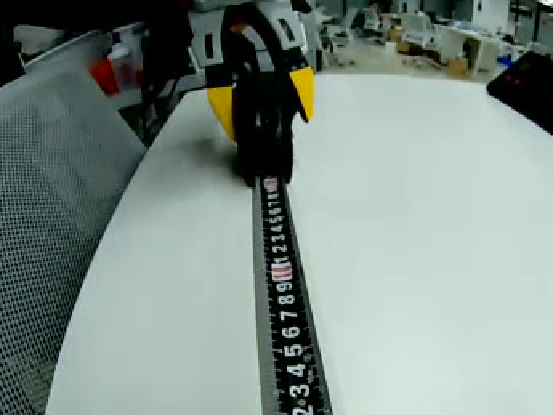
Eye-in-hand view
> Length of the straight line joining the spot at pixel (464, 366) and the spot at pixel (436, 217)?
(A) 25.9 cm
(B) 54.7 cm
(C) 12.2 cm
(C) 12.2 cm
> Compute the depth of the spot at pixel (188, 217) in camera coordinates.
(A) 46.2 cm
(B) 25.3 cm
(B) 25.3 cm
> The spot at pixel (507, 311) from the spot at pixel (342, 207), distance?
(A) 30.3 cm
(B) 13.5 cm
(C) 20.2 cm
(B) 13.5 cm
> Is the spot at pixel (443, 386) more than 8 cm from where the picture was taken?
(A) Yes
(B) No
(A) Yes
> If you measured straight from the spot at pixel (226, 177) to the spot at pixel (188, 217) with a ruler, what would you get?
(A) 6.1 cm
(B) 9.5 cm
(A) 6.1 cm
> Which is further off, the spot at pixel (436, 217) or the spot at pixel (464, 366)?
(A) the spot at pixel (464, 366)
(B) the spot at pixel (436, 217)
(B) the spot at pixel (436, 217)
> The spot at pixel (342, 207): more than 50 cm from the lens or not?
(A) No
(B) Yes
(A) No
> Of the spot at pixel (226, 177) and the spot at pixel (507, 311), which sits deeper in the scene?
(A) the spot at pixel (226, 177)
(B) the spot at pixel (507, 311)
(A) the spot at pixel (226, 177)
